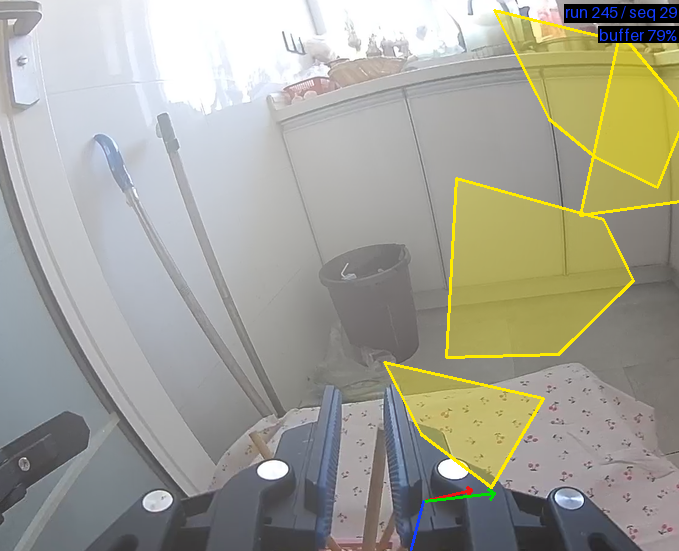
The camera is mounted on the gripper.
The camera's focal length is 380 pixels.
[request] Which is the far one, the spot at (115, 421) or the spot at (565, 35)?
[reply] The spot at (565, 35)
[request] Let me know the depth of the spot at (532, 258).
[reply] 1.07 metres
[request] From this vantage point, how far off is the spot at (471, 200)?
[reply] 1.05 metres
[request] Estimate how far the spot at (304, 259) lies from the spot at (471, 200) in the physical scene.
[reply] 0.54 metres
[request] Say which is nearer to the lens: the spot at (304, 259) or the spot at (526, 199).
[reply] The spot at (526, 199)
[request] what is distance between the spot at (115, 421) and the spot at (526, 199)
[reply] 1.11 metres
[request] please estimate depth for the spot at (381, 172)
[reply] 1.10 metres
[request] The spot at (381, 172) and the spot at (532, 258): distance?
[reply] 0.54 metres
